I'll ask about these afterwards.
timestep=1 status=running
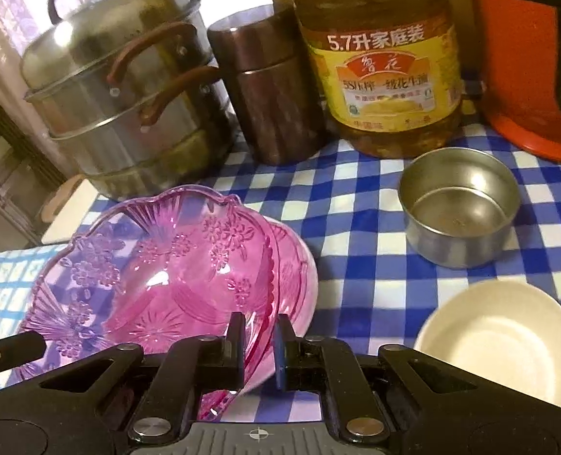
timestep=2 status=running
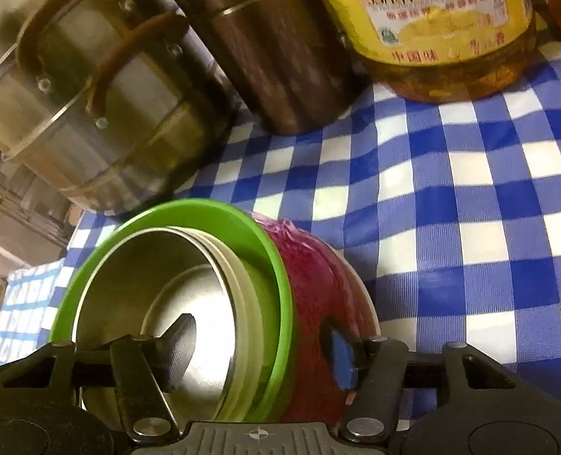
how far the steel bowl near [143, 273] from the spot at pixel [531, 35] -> 12.9 inches
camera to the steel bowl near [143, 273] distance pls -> 7.8 inches
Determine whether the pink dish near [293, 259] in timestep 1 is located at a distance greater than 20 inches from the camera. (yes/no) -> No
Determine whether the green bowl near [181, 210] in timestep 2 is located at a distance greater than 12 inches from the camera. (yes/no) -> No
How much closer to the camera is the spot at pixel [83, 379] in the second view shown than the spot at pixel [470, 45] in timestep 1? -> 13.4 inches
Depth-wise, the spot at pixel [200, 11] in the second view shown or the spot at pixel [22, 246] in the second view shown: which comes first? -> The spot at pixel [200, 11] in the second view shown
